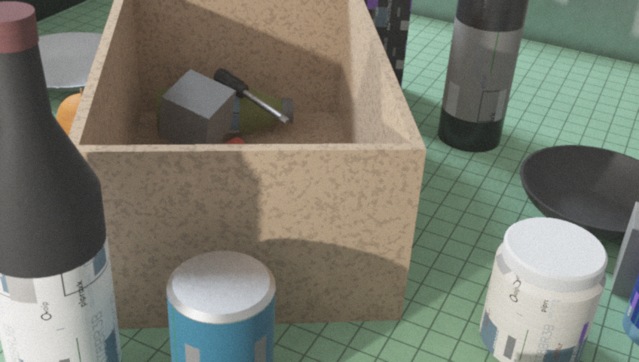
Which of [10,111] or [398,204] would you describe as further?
[398,204]

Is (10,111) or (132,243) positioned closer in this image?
(10,111)

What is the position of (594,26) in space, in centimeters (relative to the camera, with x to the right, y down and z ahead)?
(41.1, -23.1, 115.6)

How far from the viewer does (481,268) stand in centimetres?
72.9

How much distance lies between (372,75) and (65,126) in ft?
1.144

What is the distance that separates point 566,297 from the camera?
0.570 meters

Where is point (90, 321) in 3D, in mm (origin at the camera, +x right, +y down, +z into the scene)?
(-147, 90, 497)

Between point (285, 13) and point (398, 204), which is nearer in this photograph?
point (398, 204)

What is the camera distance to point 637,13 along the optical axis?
1121 millimetres

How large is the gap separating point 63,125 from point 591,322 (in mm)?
576

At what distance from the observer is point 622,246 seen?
2.334 ft

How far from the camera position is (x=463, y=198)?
0.826 meters

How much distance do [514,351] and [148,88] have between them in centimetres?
53.7

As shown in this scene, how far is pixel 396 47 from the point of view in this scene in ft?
3.100

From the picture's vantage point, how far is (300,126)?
93.4cm

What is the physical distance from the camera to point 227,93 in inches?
32.06

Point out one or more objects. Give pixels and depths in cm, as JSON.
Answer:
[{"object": "cube", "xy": [196, 111], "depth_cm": 78.6}, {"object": "screwdriver", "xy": [245, 93], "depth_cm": 86.4}]

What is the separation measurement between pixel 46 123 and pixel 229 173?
15.7 cm
